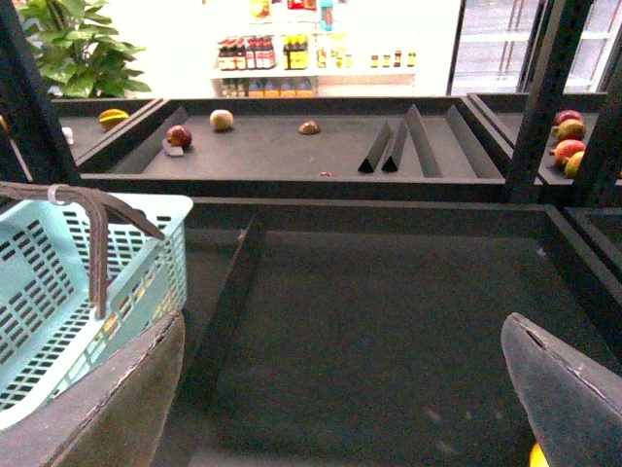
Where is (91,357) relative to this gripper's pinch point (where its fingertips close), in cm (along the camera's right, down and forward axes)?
(-22.6, 9.6, 28.1)

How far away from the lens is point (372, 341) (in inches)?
23.50

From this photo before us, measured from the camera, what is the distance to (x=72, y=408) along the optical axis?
0.215 feet

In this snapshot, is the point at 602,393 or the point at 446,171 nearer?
the point at 602,393

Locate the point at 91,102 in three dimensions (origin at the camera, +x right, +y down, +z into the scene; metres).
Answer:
(-0.952, -0.588, 1.663)

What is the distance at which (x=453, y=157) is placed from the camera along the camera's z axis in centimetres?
118.6

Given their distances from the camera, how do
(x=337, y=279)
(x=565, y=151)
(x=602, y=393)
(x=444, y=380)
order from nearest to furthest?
(x=602, y=393), (x=444, y=380), (x=337, y=279), (x=565, y=151)

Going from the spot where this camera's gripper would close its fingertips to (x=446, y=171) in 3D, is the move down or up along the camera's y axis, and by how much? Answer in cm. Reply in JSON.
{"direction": "up", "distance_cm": 21.2}

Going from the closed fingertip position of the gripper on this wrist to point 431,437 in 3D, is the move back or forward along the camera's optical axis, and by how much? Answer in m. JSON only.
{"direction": "forward", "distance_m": 0.370}

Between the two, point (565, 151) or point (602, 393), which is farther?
point (565, 151)

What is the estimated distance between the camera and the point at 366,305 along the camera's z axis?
66.4 cm

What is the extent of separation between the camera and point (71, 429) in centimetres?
6.1

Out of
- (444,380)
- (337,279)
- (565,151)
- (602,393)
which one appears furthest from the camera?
(565,151)

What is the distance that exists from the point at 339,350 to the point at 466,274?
0.993 feet

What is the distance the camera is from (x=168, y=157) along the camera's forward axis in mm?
1251

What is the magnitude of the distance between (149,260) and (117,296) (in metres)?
0.084

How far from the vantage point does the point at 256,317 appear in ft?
2.112

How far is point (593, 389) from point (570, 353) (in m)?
0.011

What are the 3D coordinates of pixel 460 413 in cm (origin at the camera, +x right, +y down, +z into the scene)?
(19.1, 22.6, 49.4)

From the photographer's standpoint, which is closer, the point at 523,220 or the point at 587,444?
the point at 587,444

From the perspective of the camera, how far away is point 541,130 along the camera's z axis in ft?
2.434

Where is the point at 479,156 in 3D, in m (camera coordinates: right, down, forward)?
(0.487, -0.238, 1.116)

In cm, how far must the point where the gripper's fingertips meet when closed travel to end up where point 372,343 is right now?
51.9

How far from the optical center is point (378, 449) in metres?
0.460

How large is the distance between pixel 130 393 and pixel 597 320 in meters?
0.732

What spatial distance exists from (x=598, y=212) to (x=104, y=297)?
34.96 inches

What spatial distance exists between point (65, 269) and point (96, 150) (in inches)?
22.67
